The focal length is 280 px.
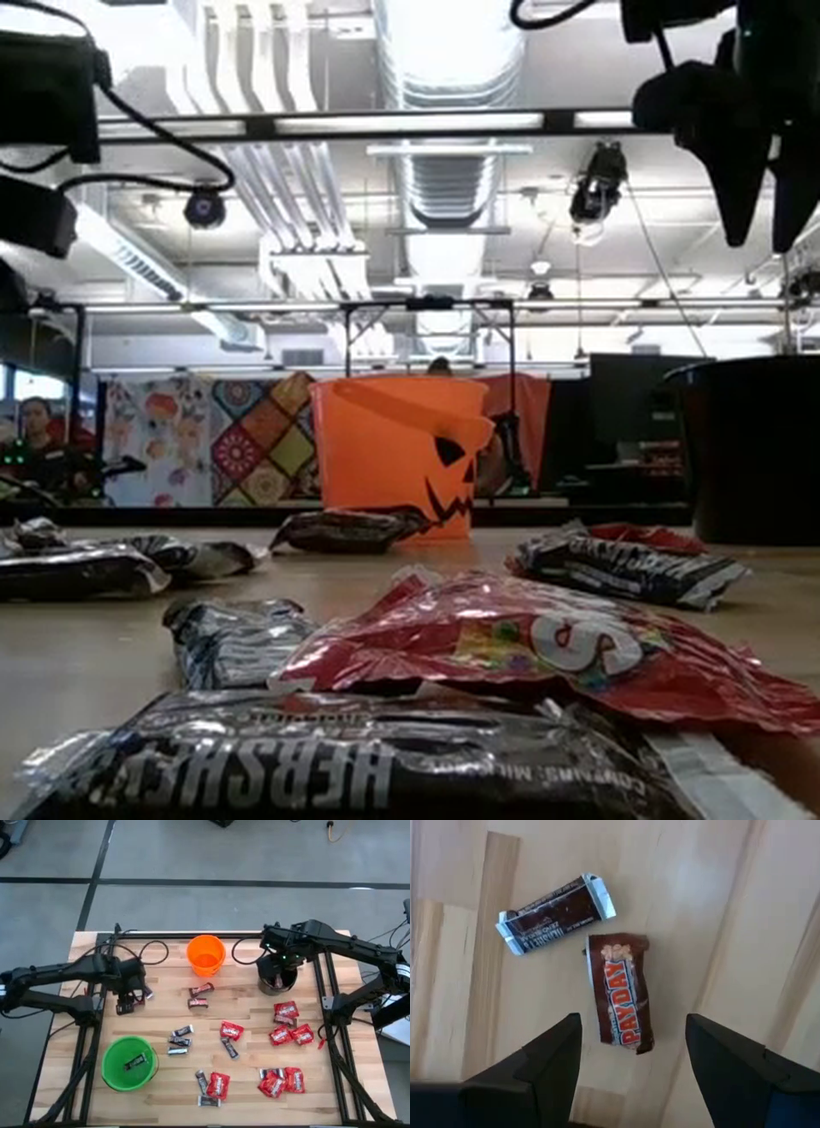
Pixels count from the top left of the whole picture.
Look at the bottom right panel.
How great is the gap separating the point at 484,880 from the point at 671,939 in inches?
5.22

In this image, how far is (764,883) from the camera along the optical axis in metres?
0.179

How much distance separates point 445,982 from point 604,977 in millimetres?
122

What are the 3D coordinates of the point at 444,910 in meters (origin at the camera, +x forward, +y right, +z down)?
(0.190, -0.119, -0.044)

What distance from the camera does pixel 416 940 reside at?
0.194 meters

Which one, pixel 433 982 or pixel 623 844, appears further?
pixel 433 982

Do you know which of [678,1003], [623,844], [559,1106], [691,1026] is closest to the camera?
[559,1106]

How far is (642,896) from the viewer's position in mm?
184

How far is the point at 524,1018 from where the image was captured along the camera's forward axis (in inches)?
8.04

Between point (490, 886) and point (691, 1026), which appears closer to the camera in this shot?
point (691, 1026)

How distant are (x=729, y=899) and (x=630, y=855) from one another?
70 millimetres

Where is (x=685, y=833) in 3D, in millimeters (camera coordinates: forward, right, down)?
(175, 44, -88)

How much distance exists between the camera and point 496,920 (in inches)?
7.48

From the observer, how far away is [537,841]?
0.179 metres

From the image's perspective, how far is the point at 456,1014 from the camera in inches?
8.08

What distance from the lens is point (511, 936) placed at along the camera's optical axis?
0.606ft

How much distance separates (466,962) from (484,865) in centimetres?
6.8

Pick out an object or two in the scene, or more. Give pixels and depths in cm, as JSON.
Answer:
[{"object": "dark brown bar", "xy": [558, 914], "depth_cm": 17.7}, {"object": "reddish-brown bar", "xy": [625, 1005], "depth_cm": 17.4}]
